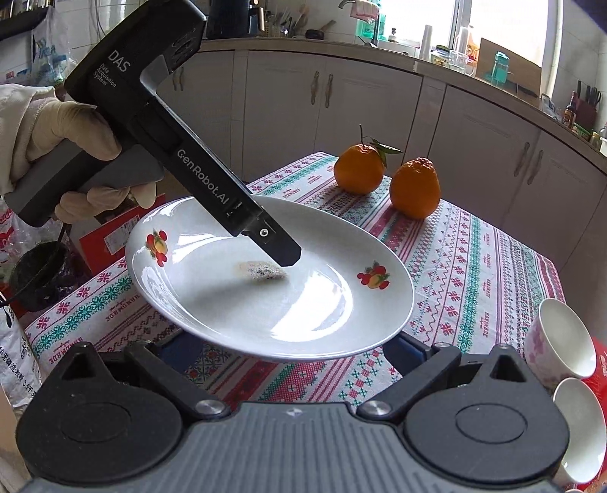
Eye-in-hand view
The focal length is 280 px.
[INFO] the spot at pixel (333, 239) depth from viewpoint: 202 millimeters
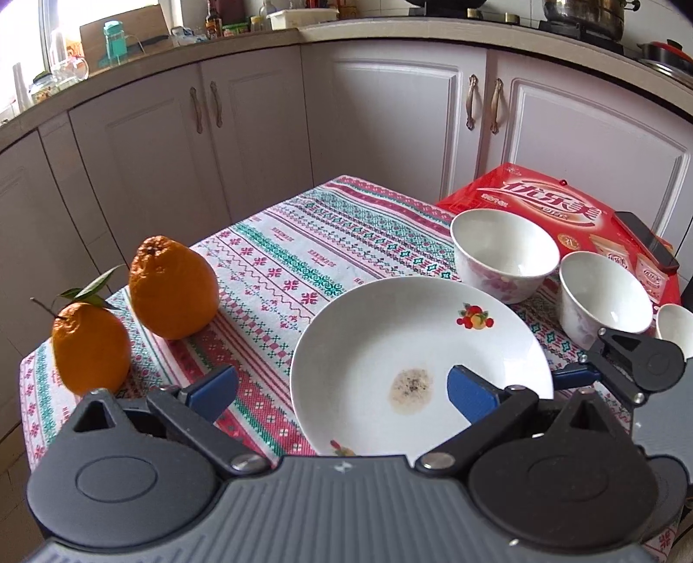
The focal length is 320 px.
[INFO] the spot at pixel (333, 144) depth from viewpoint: 1050 millimeters
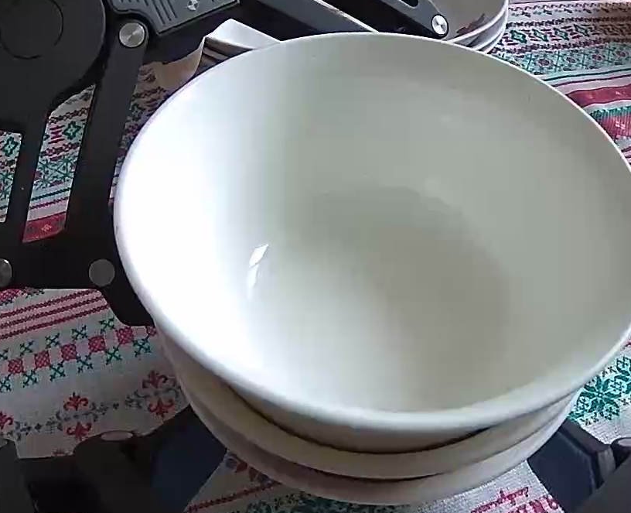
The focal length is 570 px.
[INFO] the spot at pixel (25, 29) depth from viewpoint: 127 millimeters
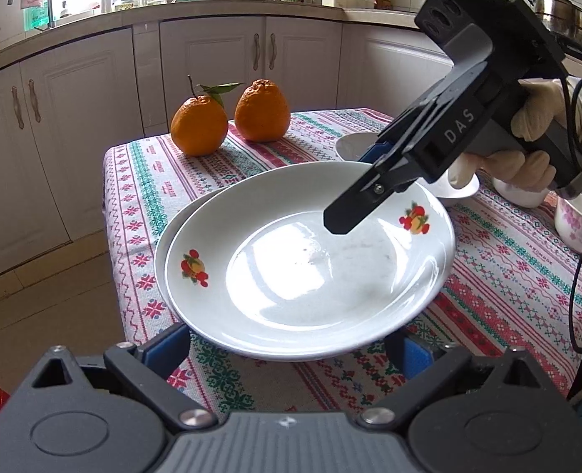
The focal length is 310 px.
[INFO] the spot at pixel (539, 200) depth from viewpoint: 322 millimeters
